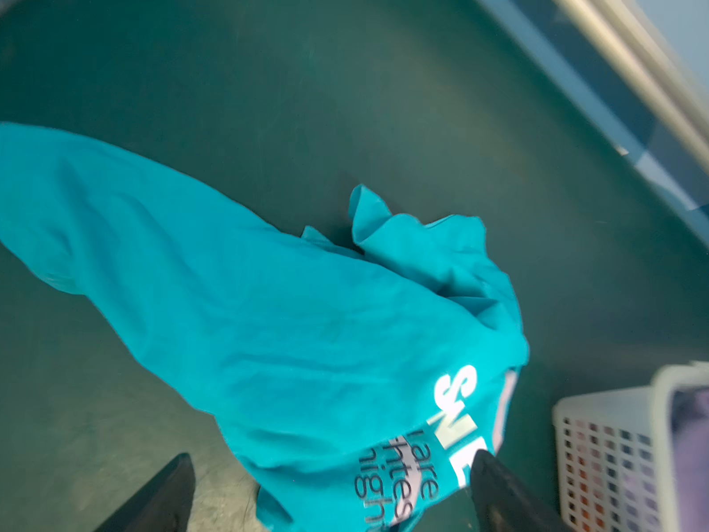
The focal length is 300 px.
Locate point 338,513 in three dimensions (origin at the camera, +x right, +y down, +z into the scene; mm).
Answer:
(-10, 140, 178)

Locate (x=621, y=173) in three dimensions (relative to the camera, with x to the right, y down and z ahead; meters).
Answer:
(0.366, -0.119, 0.437)

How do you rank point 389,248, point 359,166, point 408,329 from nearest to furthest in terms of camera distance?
1. point 408,329
2. point 389,248
3. point 359,166

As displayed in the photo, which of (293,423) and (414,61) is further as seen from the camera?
(414,61)

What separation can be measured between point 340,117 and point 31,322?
0.270m

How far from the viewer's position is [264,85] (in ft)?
0.833

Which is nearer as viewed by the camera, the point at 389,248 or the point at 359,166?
the point at 389,248

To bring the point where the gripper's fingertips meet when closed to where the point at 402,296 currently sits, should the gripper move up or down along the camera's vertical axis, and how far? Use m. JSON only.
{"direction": "up", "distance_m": 0.034}

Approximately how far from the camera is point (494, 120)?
1.172 ft

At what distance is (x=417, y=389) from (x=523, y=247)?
0.234 metres

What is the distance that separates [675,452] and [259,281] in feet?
1.078

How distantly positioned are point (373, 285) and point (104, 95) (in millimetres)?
232

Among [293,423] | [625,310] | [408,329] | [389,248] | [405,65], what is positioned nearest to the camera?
[293,423]

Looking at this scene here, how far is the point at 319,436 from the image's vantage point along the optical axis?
17.1cm

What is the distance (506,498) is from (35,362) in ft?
0.826

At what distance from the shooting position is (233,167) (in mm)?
233

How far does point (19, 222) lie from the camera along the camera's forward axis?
0.548 ft

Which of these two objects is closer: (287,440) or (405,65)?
(287,440)

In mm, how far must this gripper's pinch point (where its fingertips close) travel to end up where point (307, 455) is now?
98

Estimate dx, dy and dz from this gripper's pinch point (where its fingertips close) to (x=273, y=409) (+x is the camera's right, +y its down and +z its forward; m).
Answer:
(-0.040, 0.025, 0.074)

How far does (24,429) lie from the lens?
162 millimetres

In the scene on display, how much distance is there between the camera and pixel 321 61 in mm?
280

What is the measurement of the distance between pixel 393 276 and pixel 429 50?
27.2cm

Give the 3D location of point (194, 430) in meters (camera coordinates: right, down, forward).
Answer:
(-0.110, 0.106, 0.196)

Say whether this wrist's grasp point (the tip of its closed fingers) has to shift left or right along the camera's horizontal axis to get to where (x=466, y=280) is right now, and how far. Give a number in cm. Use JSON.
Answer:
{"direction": "right", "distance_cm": 9.0}

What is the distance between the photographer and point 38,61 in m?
0.193

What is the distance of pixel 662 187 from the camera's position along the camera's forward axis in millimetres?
470
